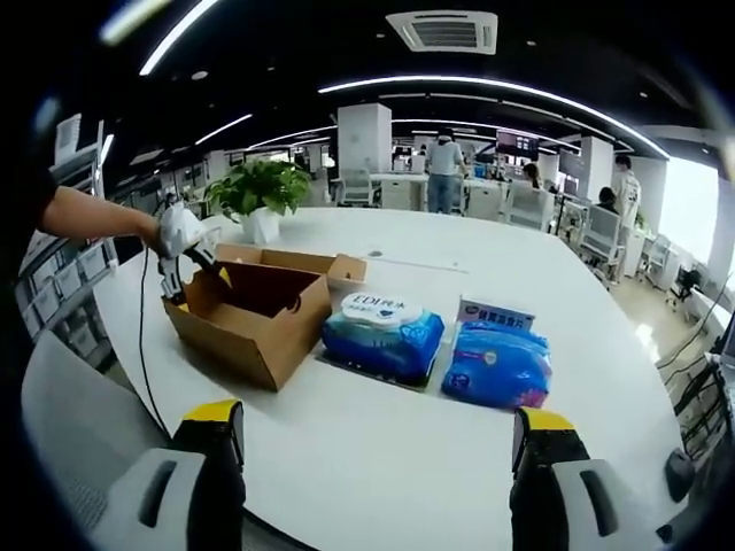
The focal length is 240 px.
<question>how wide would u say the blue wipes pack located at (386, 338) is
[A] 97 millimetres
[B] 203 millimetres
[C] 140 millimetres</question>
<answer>C</answer>
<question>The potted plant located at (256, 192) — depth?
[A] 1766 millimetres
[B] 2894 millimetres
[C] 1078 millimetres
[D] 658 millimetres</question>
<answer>D</answer>
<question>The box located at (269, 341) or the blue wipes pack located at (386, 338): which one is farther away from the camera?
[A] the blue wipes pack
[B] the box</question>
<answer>A</answer>
